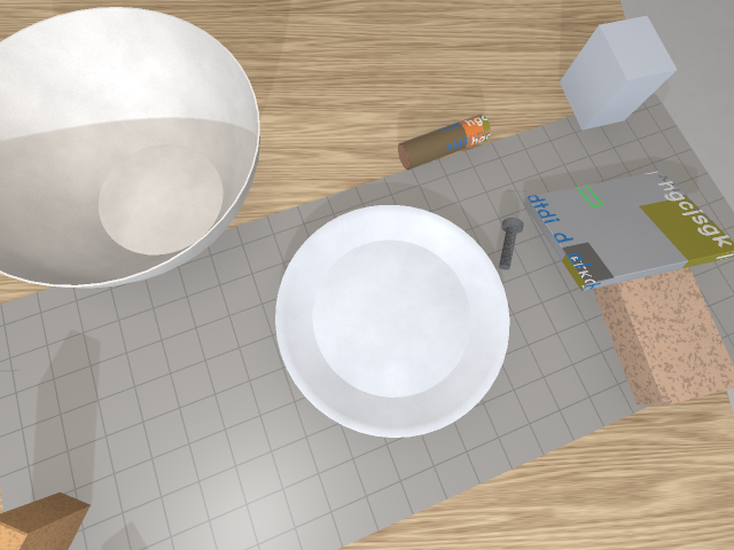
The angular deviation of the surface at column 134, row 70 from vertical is 29 deg.
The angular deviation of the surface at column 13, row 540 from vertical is 90 deg.
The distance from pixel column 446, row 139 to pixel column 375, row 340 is 159 millimetres.
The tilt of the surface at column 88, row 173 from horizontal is 53 deg.
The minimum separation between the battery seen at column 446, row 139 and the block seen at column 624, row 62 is 84 millimetres.
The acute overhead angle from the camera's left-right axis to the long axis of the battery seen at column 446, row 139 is 24 deg.
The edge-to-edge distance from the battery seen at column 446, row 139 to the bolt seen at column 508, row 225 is 65 millimetres.
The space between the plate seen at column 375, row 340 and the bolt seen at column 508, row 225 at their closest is 6 millimetres.
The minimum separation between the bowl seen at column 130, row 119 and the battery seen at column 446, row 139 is 109 millimetres.
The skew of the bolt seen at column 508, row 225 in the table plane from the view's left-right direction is 74 deg.
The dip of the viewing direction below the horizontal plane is 74 deg.
